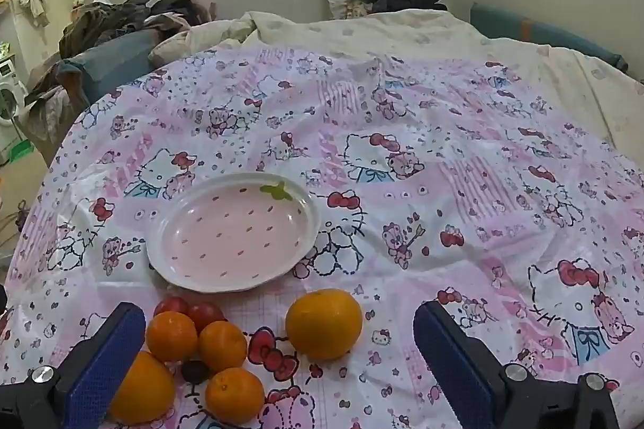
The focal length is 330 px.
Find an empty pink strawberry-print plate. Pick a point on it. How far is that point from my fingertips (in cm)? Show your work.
Where the fingertips would meet: pixel (282, 302), depth ≈ 12.9 cm
Empty pink strawberry-print plate: pixel (235, 243), depth ≈ 37.3 cm
Ahead = object depth - fingertip depth = 37.3 - 12.9 = 24.4 cm
Right of the fingertips ≈ -5.2 cm
Down from the fingertips ≈ -0.1 cm
Straight-line distance = sqrt(ahead^2 + right^2 + down^2) = sqrt(24.4^2 + (-5.2)^2 + (-0.1)^2) = 24.9 cm
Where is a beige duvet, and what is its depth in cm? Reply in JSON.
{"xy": [398, 29], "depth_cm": 110.4}
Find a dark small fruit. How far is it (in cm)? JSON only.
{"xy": [194, 371], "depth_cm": 24.2}
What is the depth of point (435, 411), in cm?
18.6
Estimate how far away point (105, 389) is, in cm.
7.4
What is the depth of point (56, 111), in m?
0.740
